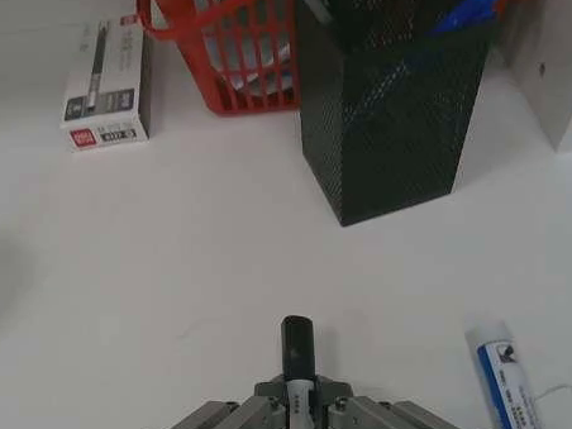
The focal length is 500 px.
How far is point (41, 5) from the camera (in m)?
0.45
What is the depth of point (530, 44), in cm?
32.8
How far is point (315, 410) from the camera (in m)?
0.20
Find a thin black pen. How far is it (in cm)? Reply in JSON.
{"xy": [295, 341], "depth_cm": 22.1}
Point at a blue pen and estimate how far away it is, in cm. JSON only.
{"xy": [468, 6], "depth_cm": 21.2}
